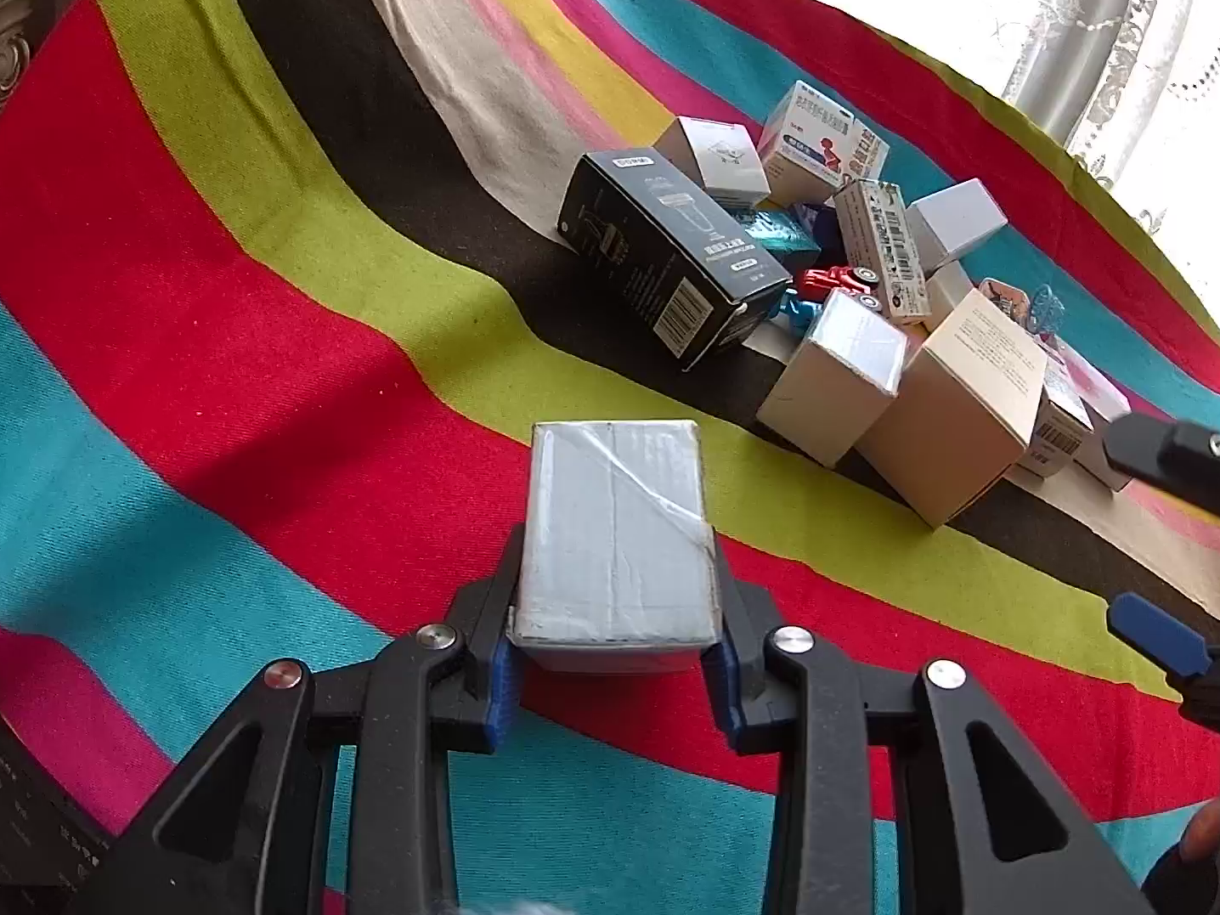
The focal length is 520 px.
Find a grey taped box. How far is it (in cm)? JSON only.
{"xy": [616, 528], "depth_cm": 9.3}
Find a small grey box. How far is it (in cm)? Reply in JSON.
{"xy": [841, 380], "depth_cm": 14.8}
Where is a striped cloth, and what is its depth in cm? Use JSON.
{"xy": [238, 240], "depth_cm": 12.2}
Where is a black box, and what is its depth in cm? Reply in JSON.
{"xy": [671, 261], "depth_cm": 17.0}
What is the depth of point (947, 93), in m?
0.270
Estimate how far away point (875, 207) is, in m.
0.223
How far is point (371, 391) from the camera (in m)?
0.131
